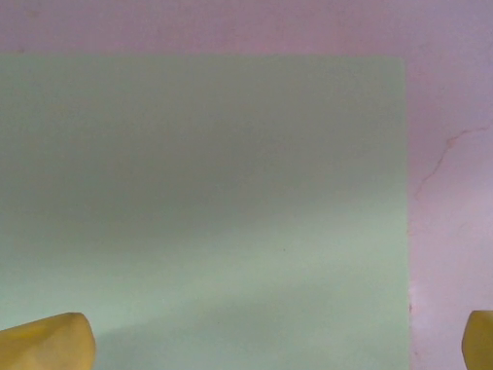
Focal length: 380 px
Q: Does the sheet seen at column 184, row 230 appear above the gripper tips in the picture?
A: yes
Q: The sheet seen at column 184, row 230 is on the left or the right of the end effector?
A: left
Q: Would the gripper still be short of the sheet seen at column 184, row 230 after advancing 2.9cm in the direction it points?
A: yes
